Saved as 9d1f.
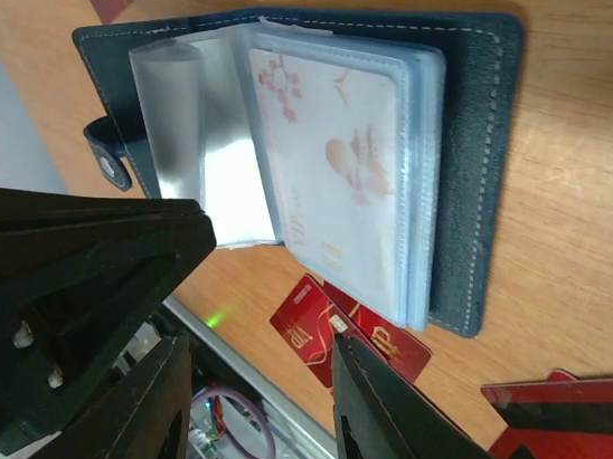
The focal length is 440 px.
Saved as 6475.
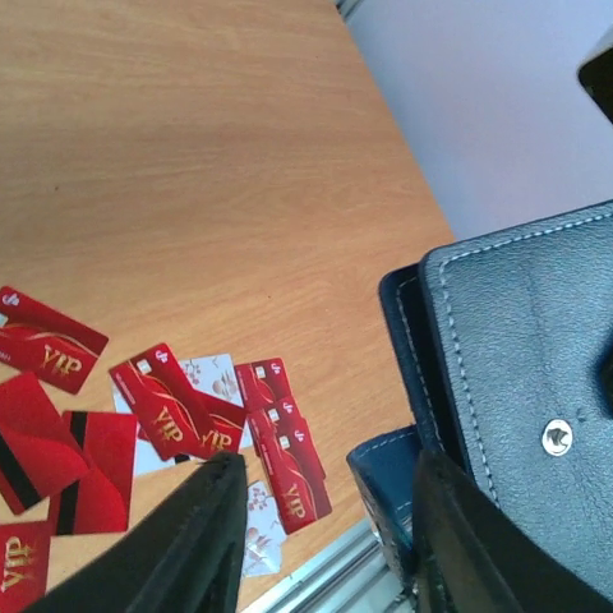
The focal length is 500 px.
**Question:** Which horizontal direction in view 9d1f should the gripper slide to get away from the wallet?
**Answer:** Left.

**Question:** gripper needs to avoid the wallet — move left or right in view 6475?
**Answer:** Left.

